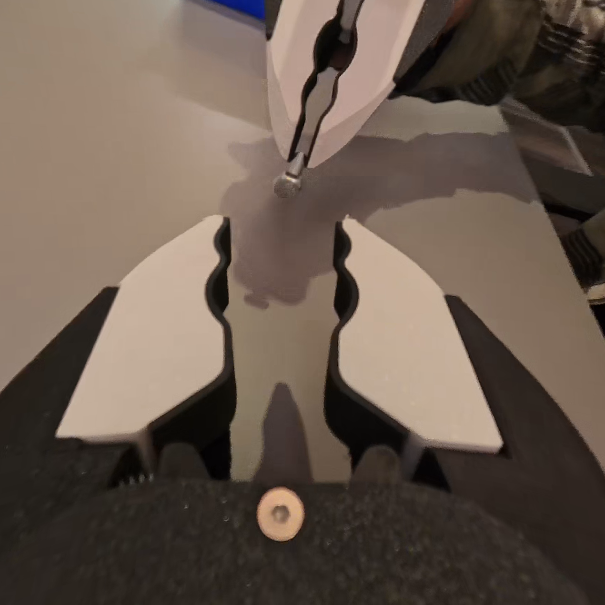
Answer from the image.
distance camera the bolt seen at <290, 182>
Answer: 17.1 centimeters
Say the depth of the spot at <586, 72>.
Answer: 30.0 centimeters
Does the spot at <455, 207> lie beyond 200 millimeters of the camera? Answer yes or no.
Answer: Yes
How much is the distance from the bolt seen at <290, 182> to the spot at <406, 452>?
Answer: 13.3 centimeters
